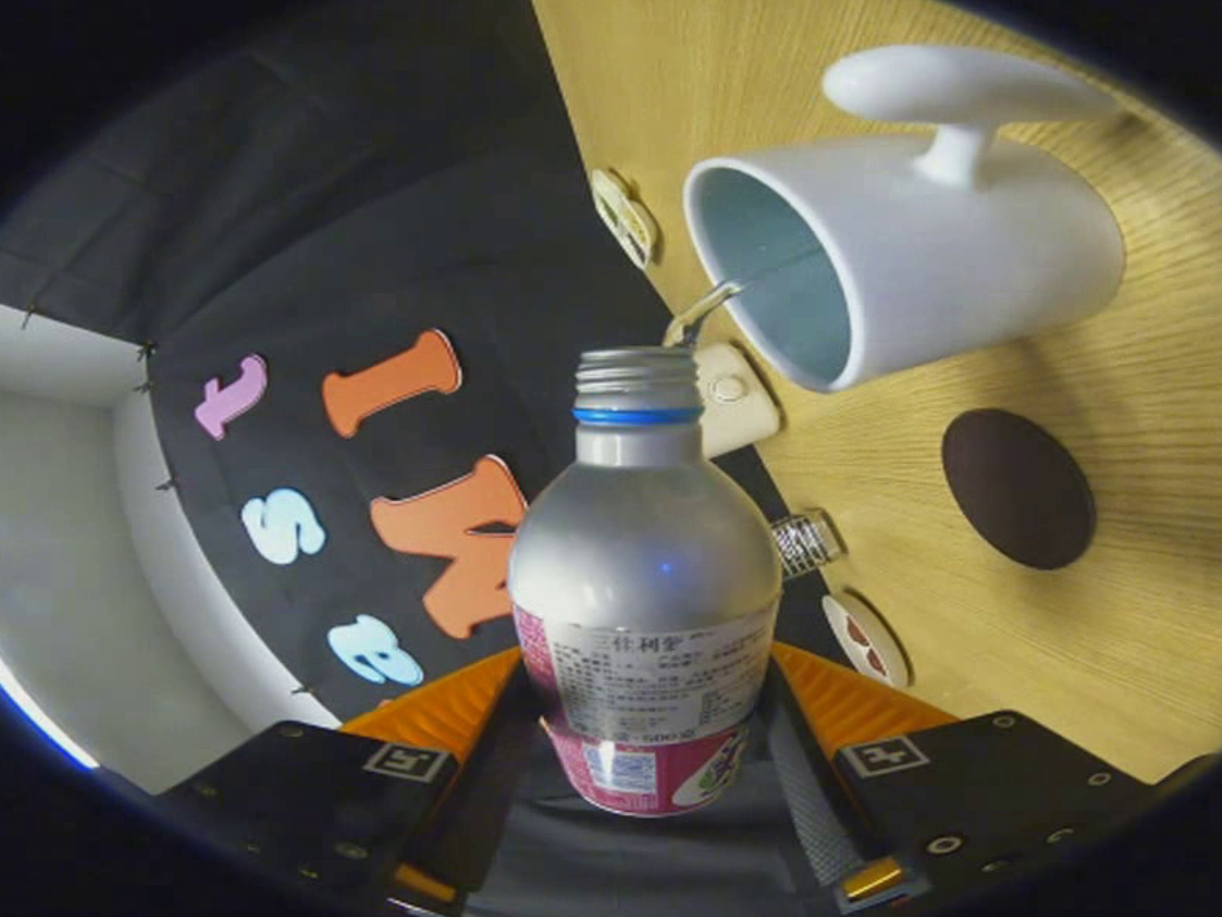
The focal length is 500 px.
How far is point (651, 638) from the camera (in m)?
0.09
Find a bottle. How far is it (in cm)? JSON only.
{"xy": [641, 558], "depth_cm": 9.6}
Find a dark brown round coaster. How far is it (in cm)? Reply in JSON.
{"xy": [997, 440], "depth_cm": 16.1}
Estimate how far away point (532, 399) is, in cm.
73.3
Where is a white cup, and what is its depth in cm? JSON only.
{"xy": [916, 250], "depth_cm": 7.1}
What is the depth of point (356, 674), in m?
0.82
